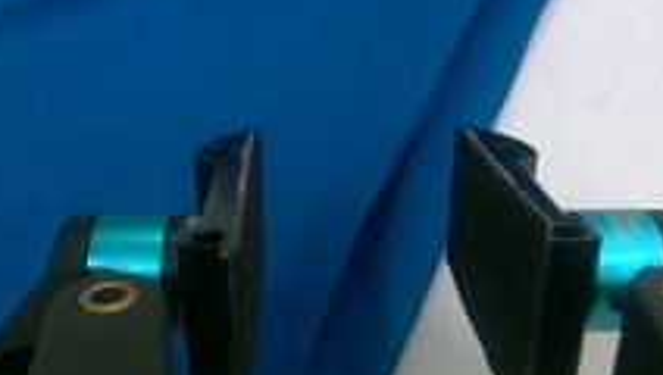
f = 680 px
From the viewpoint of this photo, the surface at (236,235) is 7.5 centimetres away.
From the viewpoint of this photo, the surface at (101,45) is 18.6 centimetres away.
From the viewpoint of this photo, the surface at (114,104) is 17.3 centimetres away.
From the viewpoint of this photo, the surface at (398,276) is 13.1 centimetres away.
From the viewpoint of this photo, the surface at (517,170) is 8.9 centimetres away.
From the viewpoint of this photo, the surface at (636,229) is 8.2 centimetres away.
